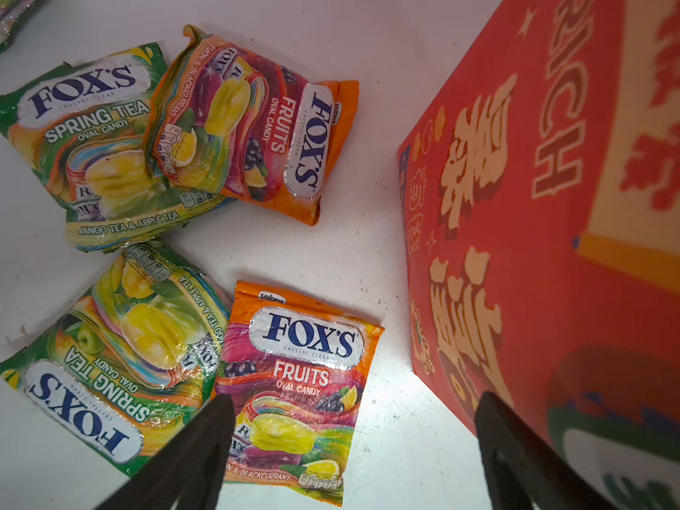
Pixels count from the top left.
Estimate how far the orange pouch at (301, 388) lies from the surface at (67, 221) in the physical scene. 21.9 centimetres
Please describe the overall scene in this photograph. Several small packets of Fox's oval candy, some mostly green and others red and orange, lie on a pale surface. A large red box with gold-coloured lettering stands on the right. Two dark gripper fingers are visible at the bottom edge.
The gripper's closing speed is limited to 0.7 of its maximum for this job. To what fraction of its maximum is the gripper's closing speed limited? 0.7 of its maximum
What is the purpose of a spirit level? A spirit level is used to check whether a surface is truly horizontal or vertical.
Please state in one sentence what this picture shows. The picture shows a gripper above a pale surface holding several candy packets beside a large printed box.
the depth at the surface at (185, 412)? 23.6 centimetres
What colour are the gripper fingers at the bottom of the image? The gripper fingers are black.
